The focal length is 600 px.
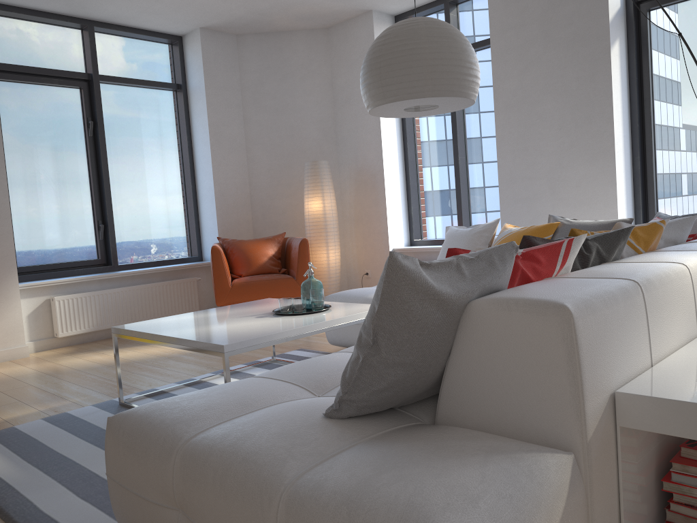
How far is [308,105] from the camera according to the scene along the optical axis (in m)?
6.55

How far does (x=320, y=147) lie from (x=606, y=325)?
17.9ft

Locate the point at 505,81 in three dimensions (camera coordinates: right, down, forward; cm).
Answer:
(133, -152, 510)

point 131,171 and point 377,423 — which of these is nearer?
point 377,423

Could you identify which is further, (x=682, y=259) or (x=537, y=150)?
(x=537, y=150)

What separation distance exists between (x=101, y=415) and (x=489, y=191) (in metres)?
4.06

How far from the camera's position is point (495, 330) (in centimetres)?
140

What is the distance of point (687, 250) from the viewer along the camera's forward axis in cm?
224

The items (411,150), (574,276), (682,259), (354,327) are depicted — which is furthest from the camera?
(411,150)

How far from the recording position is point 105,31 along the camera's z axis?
19.4 ft

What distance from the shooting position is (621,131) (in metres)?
4.62

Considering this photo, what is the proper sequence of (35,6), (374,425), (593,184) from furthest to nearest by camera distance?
(35,6) → (593,184) → (374,425)

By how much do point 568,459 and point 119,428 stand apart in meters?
1.21

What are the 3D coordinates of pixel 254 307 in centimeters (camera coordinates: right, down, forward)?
(-57, 28, 365)

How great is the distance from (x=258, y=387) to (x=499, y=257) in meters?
0.84

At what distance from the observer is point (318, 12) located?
6.00 metres

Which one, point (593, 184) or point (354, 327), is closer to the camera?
point (354, 327)

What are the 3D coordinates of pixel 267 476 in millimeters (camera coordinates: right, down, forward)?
(-172, 457, 1284)

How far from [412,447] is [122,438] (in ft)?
2.91

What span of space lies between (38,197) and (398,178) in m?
3.46

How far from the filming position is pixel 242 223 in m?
6.54

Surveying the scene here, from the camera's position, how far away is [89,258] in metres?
5.83

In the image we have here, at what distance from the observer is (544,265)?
1810 mm
